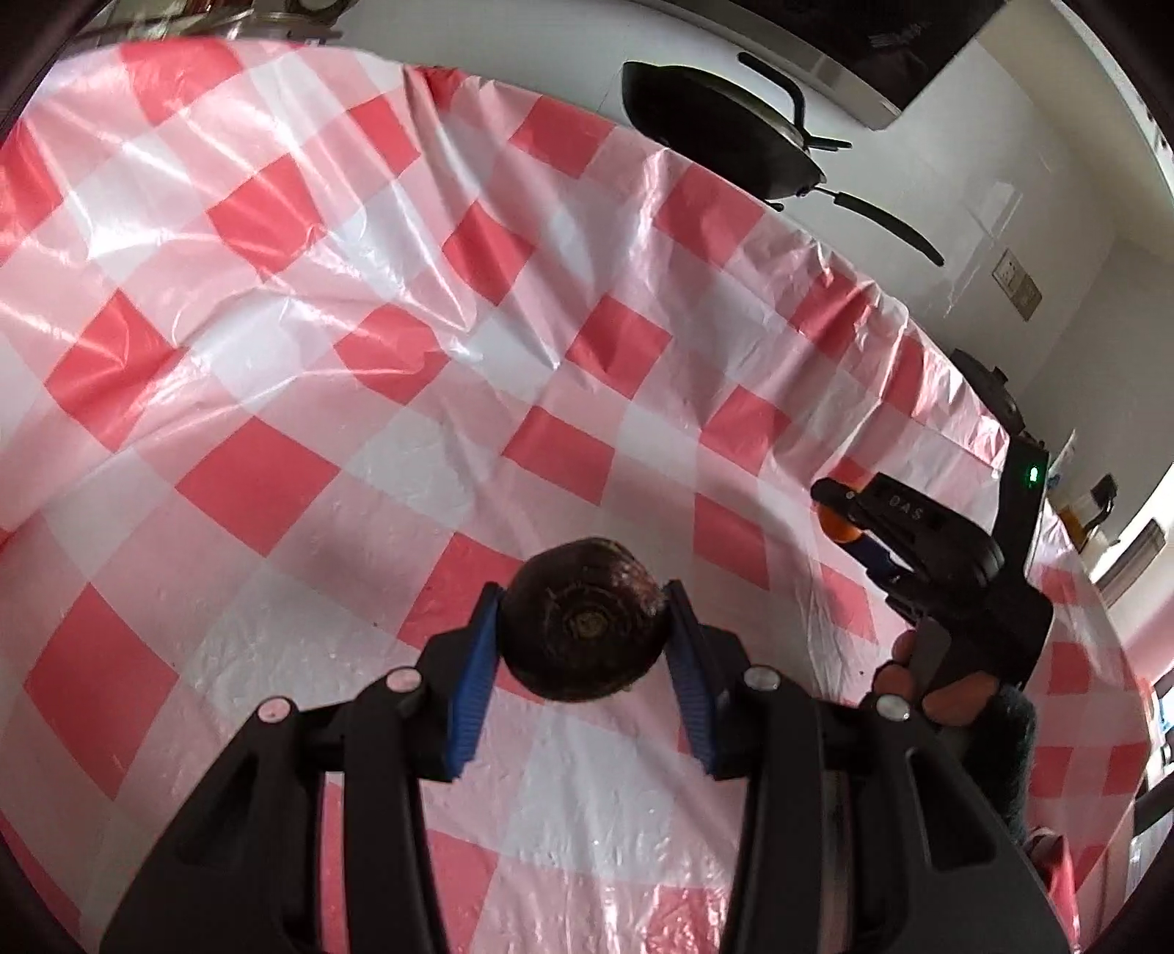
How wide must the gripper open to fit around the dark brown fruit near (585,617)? Approx. 41 millimeters.
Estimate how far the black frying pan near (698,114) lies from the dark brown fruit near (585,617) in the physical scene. Approx. 533 millimeters.
